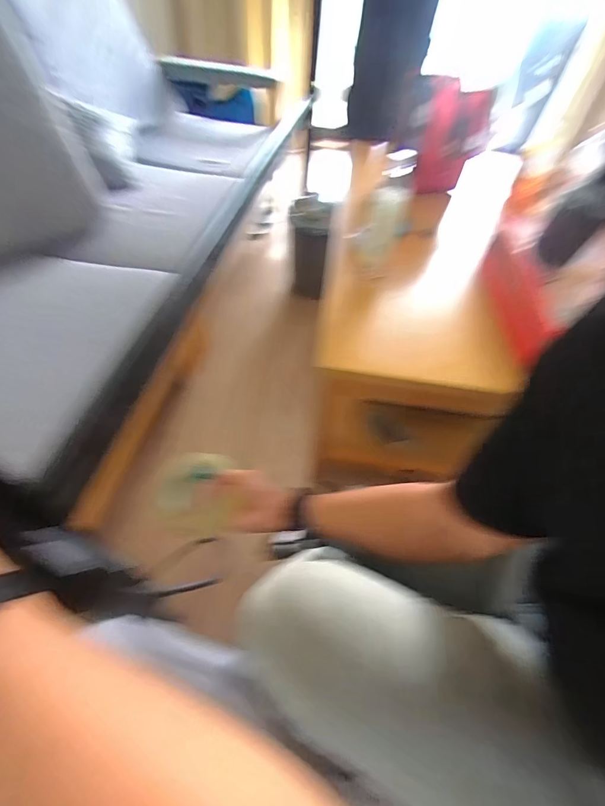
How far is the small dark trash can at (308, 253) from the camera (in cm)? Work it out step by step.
Endpoints: (314, 193), (298, 296)
Physical size ≈ 38.6 cm
Size in pixels = √((314 − 298)² + (296 − 193)²) = 104 px
Focal length ≈ 350 px
Distance = focal length × physical size / size in pixels = 350 × 38.6 / 104 = 129.9 cm
